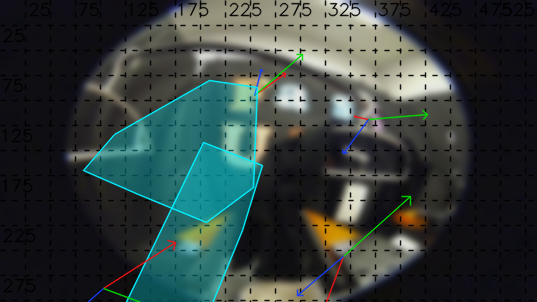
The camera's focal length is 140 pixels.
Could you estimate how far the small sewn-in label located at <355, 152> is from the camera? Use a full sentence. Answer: The camera is 22.2 centimetres from the small sewn-in label located at <355, 152>.
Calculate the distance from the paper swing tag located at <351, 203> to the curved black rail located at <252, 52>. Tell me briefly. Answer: They're about 32.1 centimetres apart.
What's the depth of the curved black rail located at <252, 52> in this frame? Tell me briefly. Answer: I'd say 12.7 centimetres.
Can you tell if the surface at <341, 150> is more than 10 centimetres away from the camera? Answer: Yep.
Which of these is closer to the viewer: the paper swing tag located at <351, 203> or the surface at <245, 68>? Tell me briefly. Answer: The paper swing tag located at <351, 203> is closest.
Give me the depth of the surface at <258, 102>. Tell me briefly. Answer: 87.1 centimetres, roughly.
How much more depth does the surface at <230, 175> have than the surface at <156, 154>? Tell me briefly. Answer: It's 33.6 centimetres deeper.
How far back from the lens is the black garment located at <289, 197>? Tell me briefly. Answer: Roughly 22.4 centimetres.
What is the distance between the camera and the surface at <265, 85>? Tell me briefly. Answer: It's about 87.3 centimetres away.
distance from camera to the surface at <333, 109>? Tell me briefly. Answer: About 86.0 centimetres.
